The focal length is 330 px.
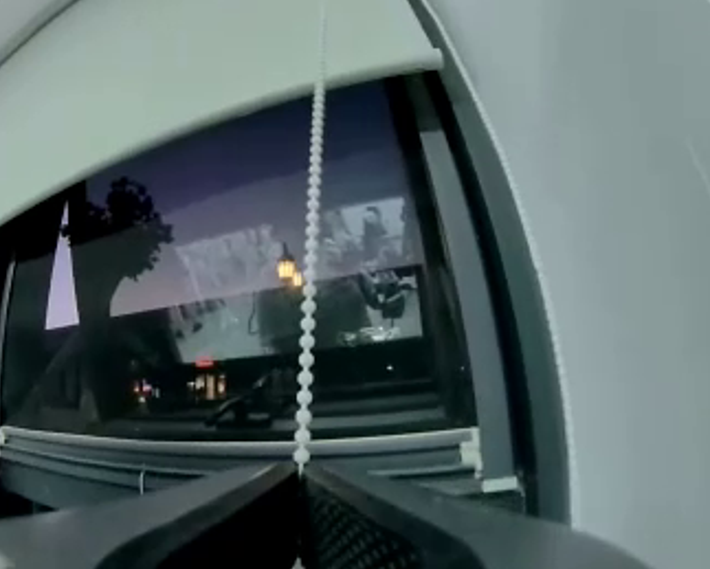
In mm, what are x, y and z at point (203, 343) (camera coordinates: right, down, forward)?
(-188, 74, 382)

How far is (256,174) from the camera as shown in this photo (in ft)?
1.47

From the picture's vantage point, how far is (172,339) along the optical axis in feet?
1.28

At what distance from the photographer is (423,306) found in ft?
1.16

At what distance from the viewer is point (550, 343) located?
10.93 inches

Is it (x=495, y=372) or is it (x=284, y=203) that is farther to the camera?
(x=284, y=203)

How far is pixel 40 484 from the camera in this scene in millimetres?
338

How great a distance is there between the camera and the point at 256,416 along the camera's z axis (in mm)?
345

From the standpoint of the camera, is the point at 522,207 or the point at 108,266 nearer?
the point at 522,207

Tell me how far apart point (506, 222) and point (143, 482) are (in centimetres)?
50.5

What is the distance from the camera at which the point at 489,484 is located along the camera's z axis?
0.898 ft

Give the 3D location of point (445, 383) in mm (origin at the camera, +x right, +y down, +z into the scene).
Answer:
(92, 98, 325)

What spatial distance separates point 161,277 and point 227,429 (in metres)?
0.23

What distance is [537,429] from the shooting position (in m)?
0.26

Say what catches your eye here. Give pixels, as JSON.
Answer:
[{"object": "blind", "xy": [187, 38]}]

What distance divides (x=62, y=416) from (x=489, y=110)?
730 millimetres

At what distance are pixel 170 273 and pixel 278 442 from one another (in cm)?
27.6
